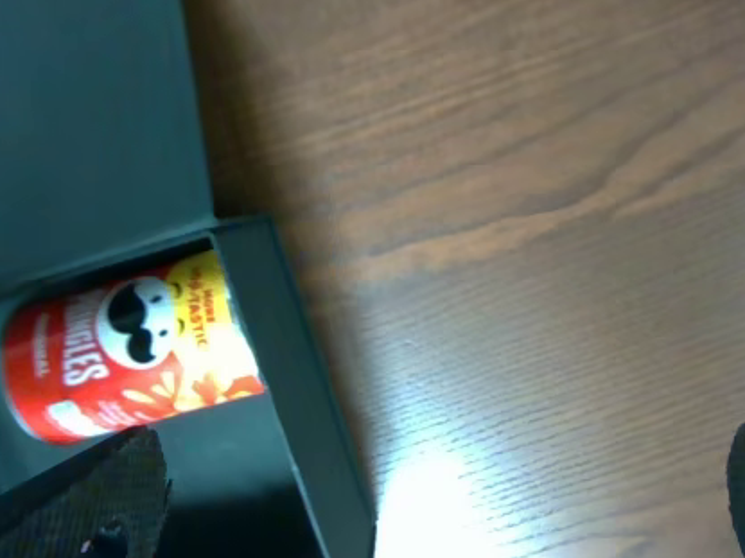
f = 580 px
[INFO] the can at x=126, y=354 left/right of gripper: Left.
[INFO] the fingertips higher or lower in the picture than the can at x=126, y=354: Lower.
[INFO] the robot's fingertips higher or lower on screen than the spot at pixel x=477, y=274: Lower.
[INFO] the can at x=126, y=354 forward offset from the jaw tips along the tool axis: 12 cm.
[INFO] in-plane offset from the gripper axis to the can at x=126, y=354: Left 12 cm, down 6 cm.
